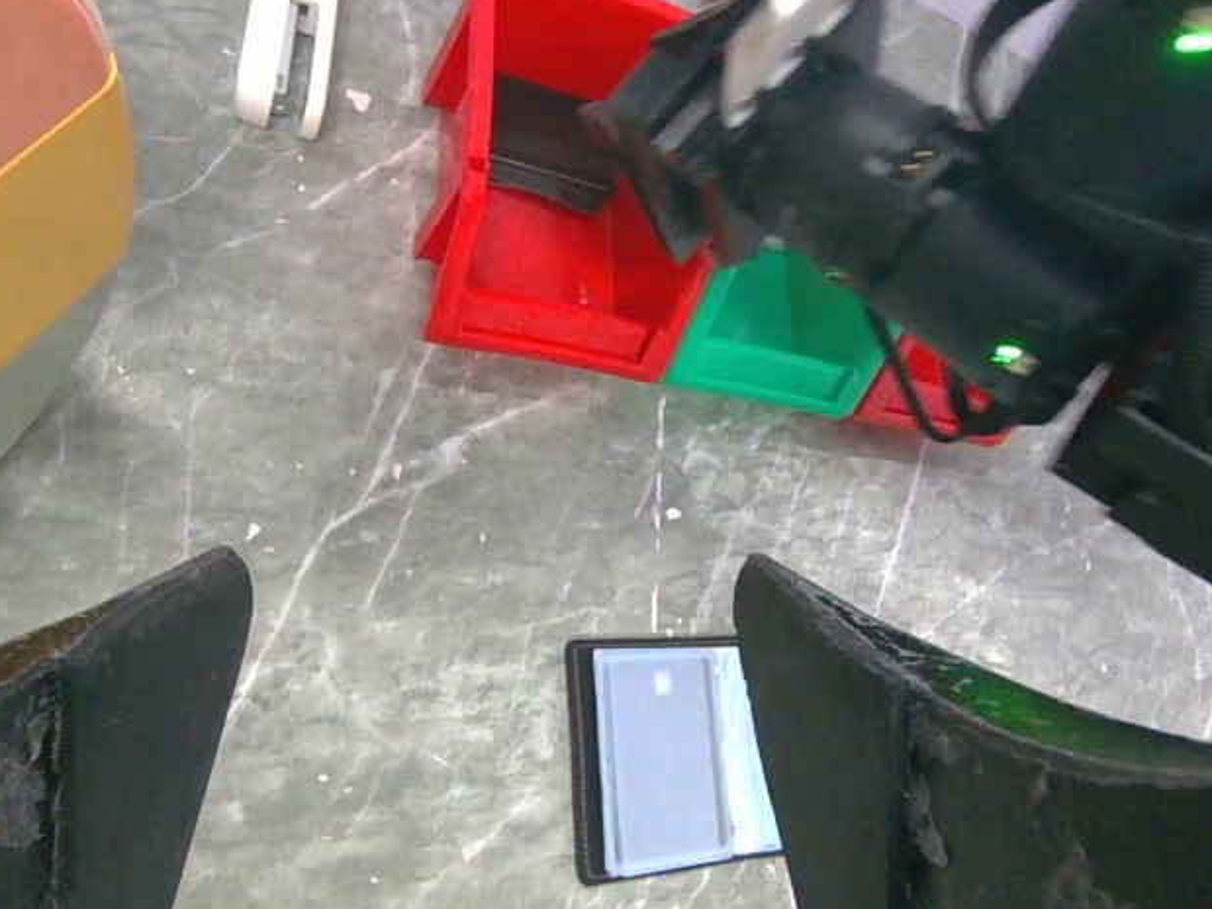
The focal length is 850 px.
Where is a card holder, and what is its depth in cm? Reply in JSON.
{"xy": [672, 808], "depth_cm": 38.1}
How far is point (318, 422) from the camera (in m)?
0.369
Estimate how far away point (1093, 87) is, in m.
0.186
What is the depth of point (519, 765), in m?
0.367
